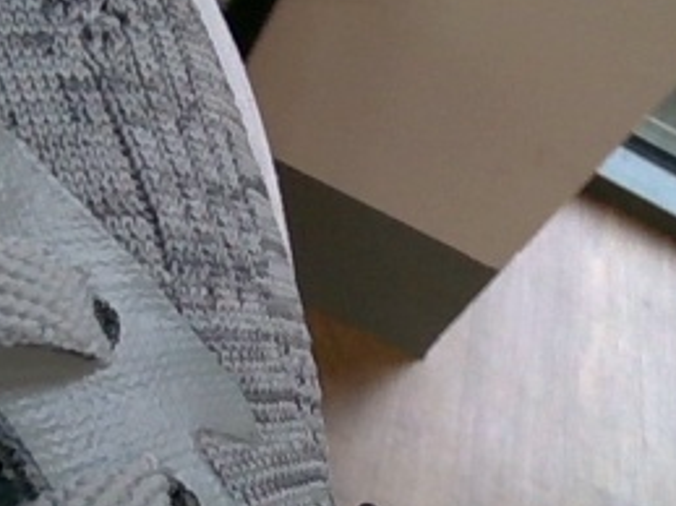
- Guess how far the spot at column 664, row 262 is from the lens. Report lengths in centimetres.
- The spot at column 664, row 262 sits about 110.3cm away.
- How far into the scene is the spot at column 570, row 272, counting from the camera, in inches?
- It's 39.0in away.
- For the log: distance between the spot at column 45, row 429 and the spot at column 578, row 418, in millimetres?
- Looks like 824mm.
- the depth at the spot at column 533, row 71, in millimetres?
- Roughly 563mm.
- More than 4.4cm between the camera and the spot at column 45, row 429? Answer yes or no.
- yes
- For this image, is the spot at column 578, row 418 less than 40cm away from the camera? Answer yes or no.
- no
